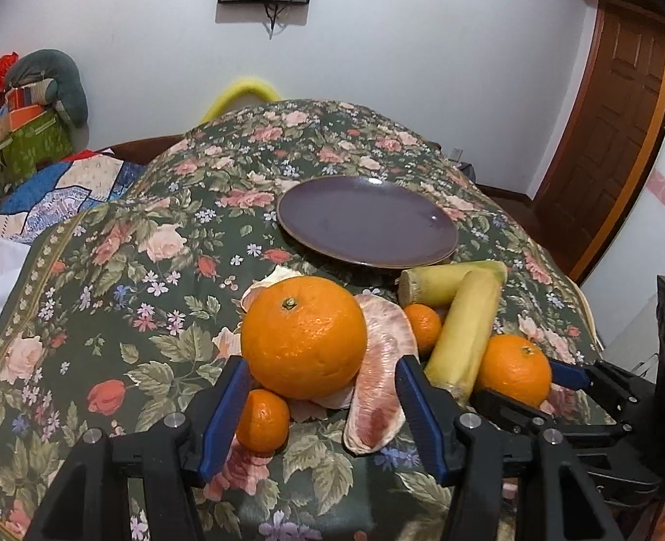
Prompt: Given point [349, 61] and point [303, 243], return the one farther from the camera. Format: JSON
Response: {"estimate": "point [349, 61]"}

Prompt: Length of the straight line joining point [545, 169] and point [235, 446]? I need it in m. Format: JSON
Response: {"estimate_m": 2.55}

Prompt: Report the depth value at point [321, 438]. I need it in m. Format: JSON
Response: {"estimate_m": 0.15}

